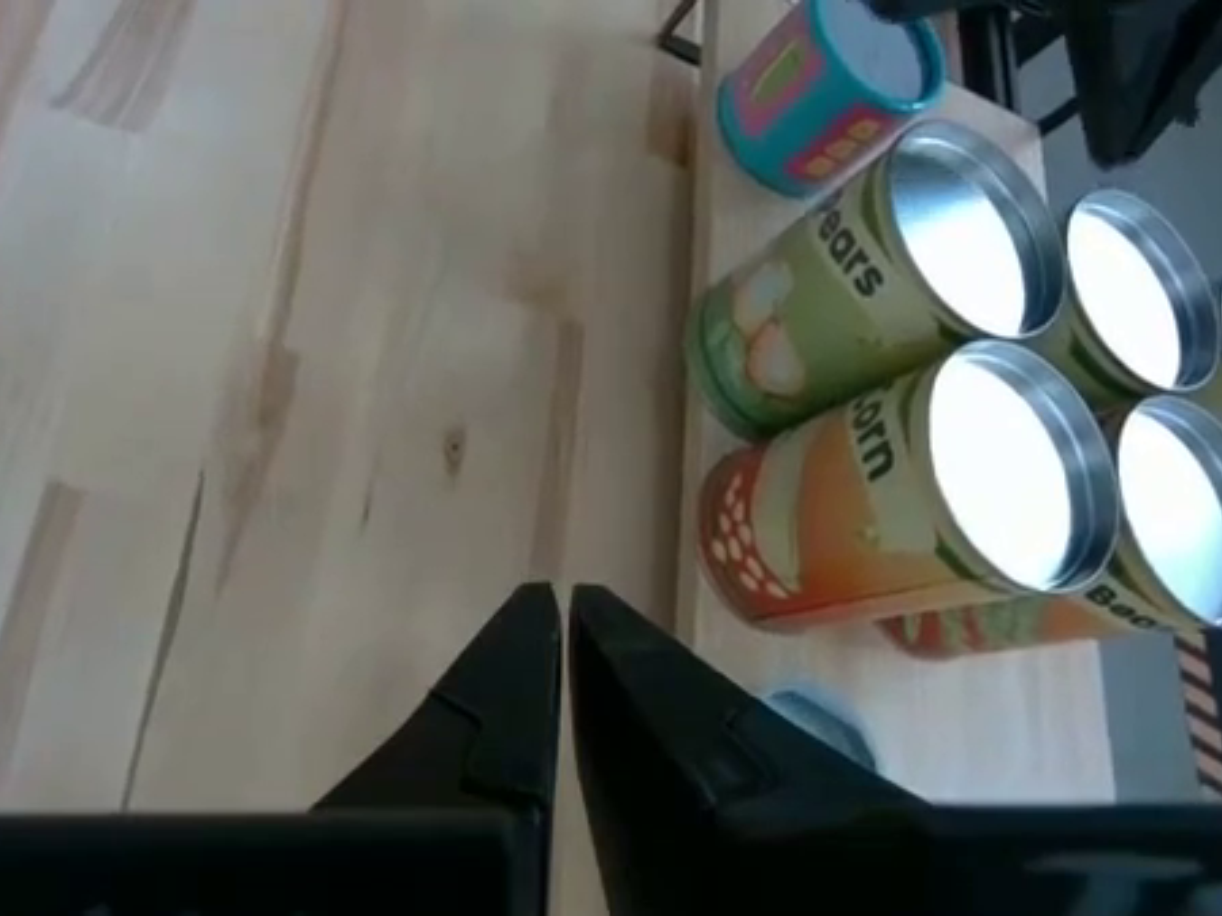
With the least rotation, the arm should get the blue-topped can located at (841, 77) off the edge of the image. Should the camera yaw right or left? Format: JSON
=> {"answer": "left"}
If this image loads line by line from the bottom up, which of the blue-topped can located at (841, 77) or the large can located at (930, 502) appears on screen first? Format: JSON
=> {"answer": "the large can"}
